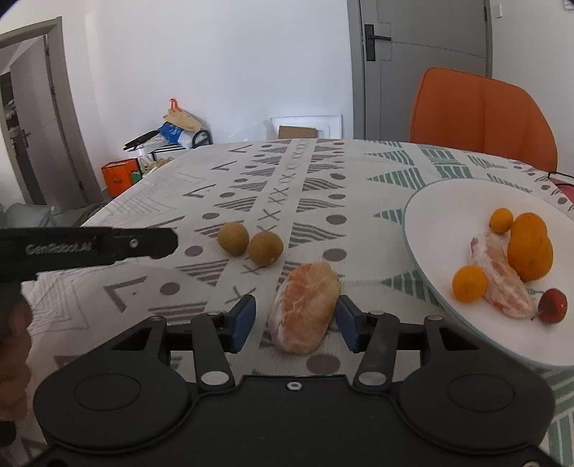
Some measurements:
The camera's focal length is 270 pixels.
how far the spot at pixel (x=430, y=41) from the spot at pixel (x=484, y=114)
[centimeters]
97.9
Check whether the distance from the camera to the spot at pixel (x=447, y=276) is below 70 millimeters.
no
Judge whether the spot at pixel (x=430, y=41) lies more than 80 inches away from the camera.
no
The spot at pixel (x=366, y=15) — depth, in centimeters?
108.9
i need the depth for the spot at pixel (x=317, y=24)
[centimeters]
119.3
